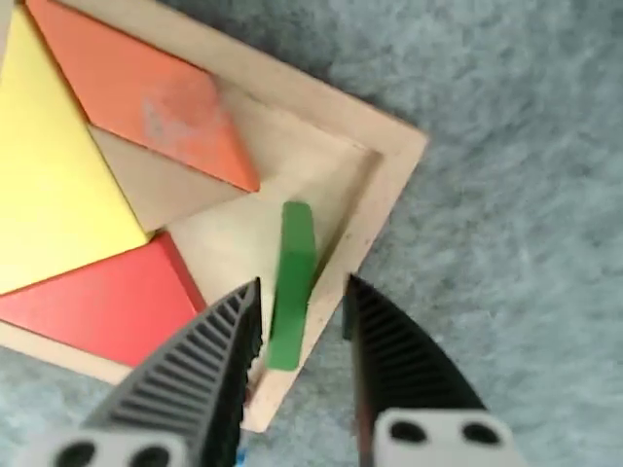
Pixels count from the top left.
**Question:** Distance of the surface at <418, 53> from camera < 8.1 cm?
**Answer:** No

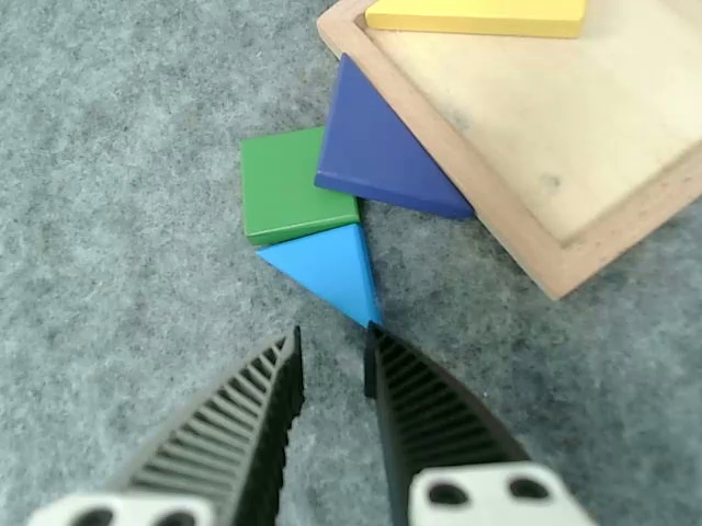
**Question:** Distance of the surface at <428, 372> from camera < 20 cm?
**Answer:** Yes

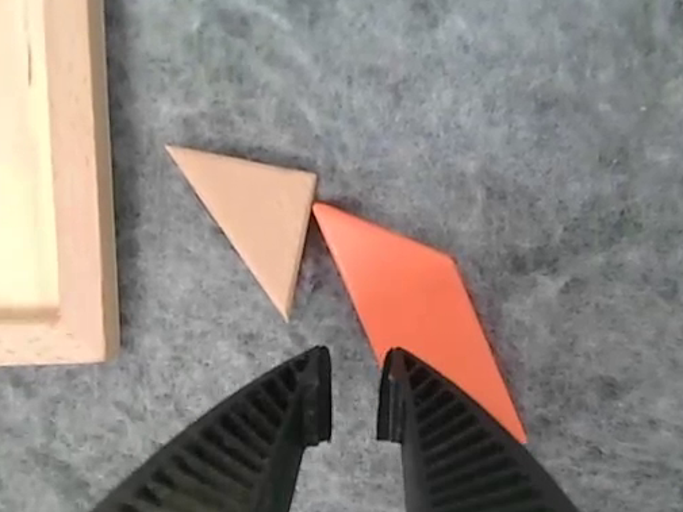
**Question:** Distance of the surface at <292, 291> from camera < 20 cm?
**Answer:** Yes

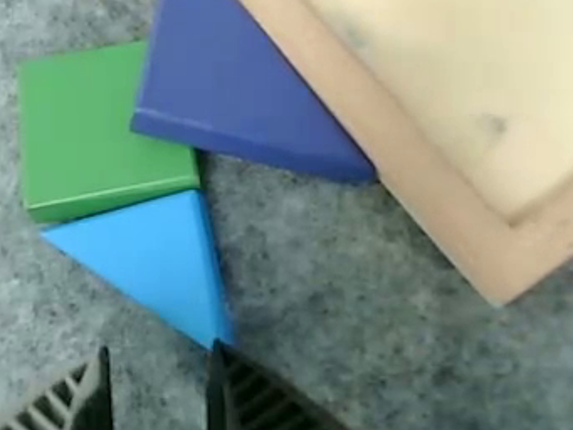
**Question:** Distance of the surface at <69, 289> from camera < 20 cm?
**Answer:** Yes

